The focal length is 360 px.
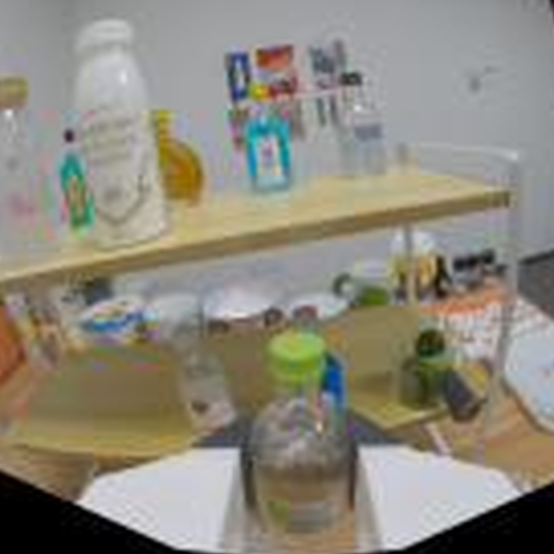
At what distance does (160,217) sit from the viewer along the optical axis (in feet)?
0.696

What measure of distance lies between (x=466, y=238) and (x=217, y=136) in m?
1.721

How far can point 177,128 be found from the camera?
182.3cm

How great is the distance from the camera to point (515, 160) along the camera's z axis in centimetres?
17.3

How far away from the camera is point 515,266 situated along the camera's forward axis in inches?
7.80

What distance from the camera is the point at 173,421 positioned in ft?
0.968

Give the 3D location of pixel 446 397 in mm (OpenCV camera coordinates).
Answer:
(114, 85, 215)

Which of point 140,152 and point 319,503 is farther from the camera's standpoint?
point 140,152

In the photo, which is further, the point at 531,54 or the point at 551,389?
the point at 531,54

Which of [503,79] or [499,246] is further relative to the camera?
[499,246]

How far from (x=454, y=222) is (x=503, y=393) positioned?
1944 mm

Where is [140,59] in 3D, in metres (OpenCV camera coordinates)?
(-0.804, -1.228, 1.655)

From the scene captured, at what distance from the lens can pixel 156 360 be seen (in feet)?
1.293

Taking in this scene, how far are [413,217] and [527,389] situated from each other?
15.32 inches

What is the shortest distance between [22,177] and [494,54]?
2598 millimetres

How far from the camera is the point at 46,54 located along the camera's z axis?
1319 millimetres

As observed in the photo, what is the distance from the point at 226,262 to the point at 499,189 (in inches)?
78.42

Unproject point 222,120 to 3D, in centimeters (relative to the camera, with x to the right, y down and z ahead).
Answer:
(-31.2, -86.2, 182.2)

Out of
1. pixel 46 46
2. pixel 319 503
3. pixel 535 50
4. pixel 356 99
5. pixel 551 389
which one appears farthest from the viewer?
pixel 535 50

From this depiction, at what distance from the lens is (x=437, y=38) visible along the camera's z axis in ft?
5.424

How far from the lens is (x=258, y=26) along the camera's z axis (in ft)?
5.329

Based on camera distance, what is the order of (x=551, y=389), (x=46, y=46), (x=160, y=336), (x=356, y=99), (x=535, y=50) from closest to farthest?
(x=356, y=99)
(x=551, y=389)
(x=160, y=336)
(x=46, y=46)
(x=535, y=50)

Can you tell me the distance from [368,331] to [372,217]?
0.723 ft
